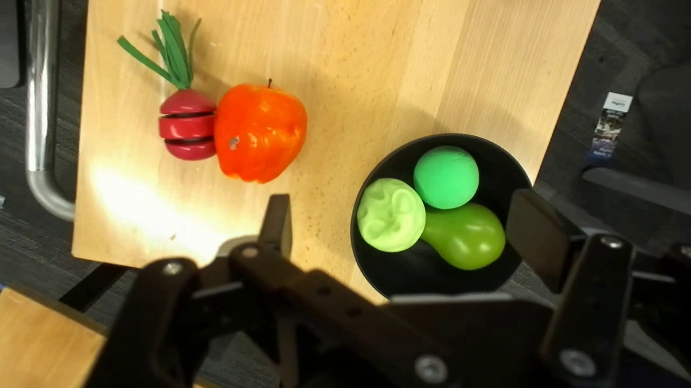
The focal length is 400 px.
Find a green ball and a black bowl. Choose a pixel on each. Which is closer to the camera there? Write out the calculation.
Green ball: pixel (447, 176), depth ≈ 33.5 cm
Black bowl: pixel (432, 280), depth ≈ 41.3 cm
Comparison: 33.5 < 41.3
Answer: green ball
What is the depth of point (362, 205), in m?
0.341
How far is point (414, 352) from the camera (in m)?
0.069
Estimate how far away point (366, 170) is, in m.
0.406
